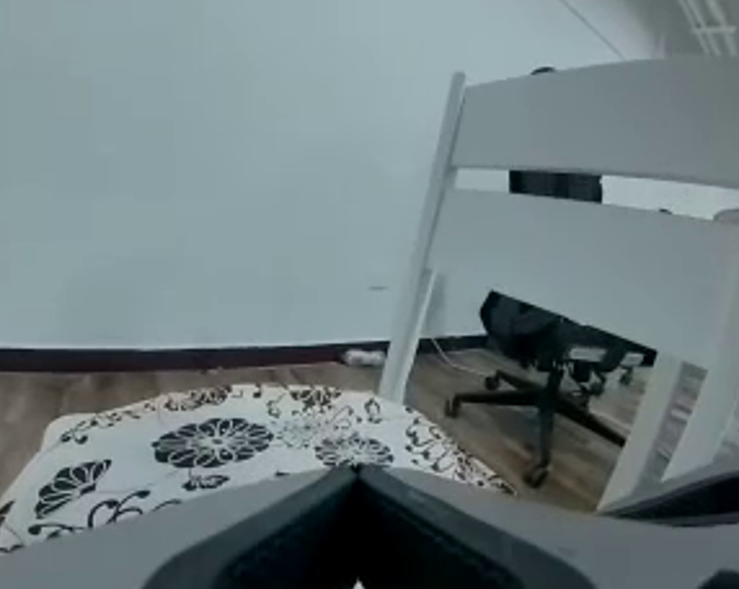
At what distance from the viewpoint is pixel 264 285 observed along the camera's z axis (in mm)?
1340

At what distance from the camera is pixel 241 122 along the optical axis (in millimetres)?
1129

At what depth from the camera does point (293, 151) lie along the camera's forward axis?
1.246 meters

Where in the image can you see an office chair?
[551,362]

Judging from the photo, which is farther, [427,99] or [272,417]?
[427,99]

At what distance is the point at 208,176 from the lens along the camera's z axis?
3.699 feet

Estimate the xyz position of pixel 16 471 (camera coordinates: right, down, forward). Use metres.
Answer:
(-0.753, 0.391, 0.615)

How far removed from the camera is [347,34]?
1212 mm

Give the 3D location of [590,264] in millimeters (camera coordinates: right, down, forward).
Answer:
(178, -23, 293)

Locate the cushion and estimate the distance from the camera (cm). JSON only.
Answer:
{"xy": [210, 448], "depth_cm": 28.7}

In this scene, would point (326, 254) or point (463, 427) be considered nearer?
point (463, 427)

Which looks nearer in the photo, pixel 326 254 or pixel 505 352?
pixel 505 352

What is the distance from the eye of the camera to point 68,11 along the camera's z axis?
75.5 centimetres

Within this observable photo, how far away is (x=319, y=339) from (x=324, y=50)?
1.074m

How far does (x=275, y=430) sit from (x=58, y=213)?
104.6cm

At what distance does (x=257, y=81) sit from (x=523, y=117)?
1.045m

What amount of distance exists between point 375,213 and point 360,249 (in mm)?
154

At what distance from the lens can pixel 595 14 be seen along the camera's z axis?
191.2cm

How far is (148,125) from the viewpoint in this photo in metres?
0.986
